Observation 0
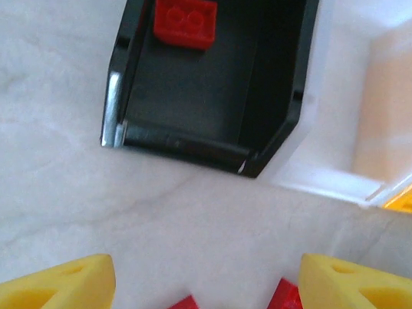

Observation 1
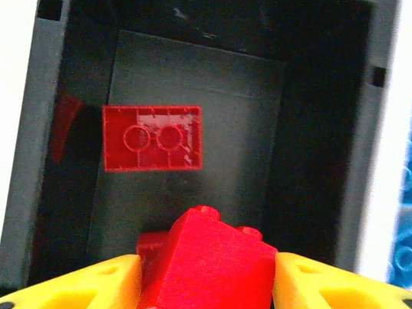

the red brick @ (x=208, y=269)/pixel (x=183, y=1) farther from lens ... Pixel (x=183, y=1).
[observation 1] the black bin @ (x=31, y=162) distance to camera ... 9.0 centimetres.
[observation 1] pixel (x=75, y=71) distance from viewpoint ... 10.6 centimetres.
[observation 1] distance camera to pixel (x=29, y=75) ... 8.9 centimetres.
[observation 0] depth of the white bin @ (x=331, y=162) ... 28.8 centimetres.
